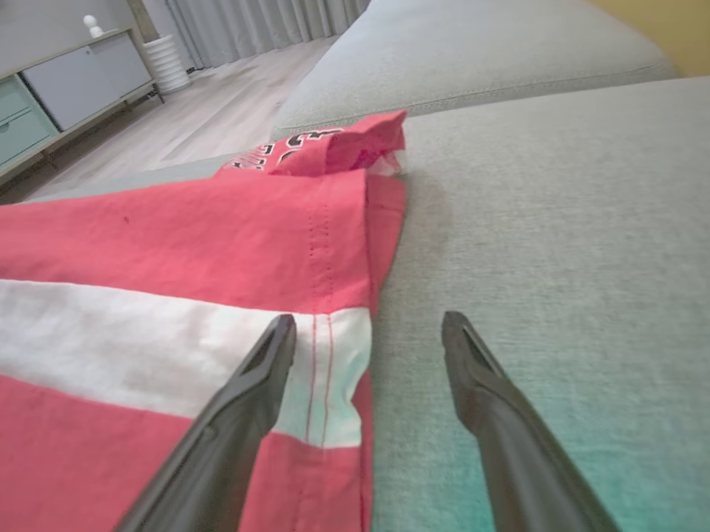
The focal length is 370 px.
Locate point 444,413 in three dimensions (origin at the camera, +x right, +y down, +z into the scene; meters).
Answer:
(0.029, 0.047, 0.113)

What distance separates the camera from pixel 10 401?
12.1 cm

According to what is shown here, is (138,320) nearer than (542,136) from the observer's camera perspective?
Yes

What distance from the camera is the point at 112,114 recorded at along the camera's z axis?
281.8cm

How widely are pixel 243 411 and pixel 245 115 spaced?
2.13 m

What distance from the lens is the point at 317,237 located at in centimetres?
12.5

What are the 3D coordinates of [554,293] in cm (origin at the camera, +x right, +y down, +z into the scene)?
(7.6, 1.1, 13.6)

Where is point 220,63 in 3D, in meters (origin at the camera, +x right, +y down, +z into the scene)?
(-1.261, -1.894, 3.551)

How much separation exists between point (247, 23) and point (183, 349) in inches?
156.17

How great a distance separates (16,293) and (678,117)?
0.35 m

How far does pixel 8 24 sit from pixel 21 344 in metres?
3.05

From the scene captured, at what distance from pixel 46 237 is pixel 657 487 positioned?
8.71 inches

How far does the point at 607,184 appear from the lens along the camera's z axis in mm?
178

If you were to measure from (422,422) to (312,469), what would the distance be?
3.7 cm

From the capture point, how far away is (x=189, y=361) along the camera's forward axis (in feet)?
0.37

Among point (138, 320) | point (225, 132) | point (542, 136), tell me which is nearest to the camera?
point (138, 320)

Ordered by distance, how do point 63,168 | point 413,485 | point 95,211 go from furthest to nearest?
1. point 63,168
2. point 95,211
3. point 413,485

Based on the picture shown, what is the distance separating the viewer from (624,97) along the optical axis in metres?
0.26

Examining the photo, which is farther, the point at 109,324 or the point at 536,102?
the point at 536,102

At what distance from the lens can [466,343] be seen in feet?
0.29

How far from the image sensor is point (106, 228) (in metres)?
0.14

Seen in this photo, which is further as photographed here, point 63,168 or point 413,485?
point 63,168

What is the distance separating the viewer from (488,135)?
25.0 centimetres
